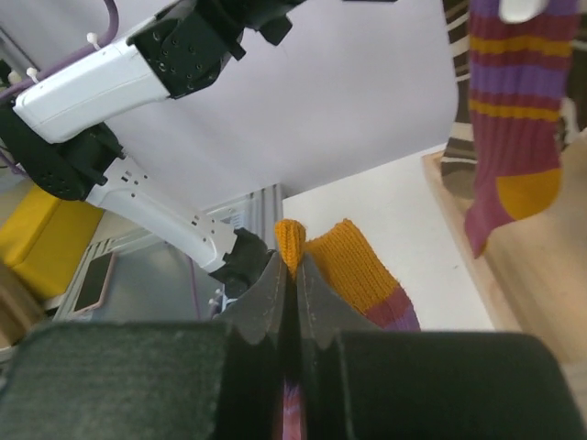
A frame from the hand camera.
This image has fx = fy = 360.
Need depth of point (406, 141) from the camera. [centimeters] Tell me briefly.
Looking through the camera, point (406, 141) is about 76.3 cm away.
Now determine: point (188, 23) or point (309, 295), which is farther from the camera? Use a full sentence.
Of point (188, 23) and point (309, 295), the one farther from the camera is point (188, 23).
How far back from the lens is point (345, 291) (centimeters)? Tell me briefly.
The z-distance from the camera to point (345, 291) is 14.4 cm.
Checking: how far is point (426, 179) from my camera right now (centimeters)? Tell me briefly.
Point (426, 179) appears at a camera distance of 69.3 cm.
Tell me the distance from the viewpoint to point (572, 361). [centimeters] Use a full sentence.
The estimated depth of point (572, 361) from the camera is 39.9 cm.
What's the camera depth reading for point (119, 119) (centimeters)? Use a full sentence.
From the look of it, point (119, 119) is 70.2 cm from the camera.
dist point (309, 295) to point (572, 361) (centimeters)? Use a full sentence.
The real-world distance between point (309, 295) and point (572, 361) is approximately 45.1 cm.
